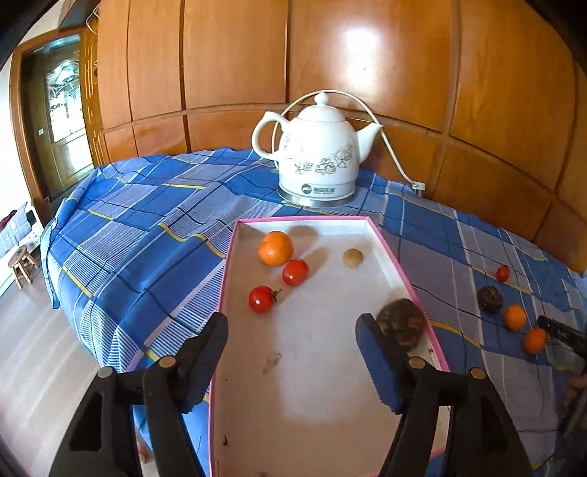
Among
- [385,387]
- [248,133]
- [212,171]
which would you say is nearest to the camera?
[385,387]

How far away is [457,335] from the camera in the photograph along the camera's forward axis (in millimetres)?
185

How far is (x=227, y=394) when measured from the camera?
14.8cm

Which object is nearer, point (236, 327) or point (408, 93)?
point (236, 327)

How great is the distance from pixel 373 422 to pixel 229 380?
126mm

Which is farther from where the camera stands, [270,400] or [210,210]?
[210,210]

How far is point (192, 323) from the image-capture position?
0.206 metres

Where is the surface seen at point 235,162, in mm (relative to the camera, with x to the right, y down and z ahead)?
(-162, -216, 604)

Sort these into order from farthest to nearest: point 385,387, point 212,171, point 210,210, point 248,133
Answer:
1. point 248,133
2. point 212,171
3. point 210,210
4. point 385,387

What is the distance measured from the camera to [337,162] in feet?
1.169

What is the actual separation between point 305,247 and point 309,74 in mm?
436

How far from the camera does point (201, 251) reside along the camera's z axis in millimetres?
280

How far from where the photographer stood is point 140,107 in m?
0.680

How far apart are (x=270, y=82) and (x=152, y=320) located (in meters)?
0.583

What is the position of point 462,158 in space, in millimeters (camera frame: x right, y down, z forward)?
(395, -197, 407)

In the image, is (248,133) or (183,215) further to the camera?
(248,133)

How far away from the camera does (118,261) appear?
27.4 cm

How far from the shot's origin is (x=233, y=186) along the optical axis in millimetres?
442

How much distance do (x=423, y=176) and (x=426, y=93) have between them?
204 mm

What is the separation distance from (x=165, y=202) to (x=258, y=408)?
0.426 meters

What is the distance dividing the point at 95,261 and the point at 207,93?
22.48 inches

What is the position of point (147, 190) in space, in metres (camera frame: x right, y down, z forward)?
(-0.361, -0.126, 0.480)

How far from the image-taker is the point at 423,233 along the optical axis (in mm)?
350
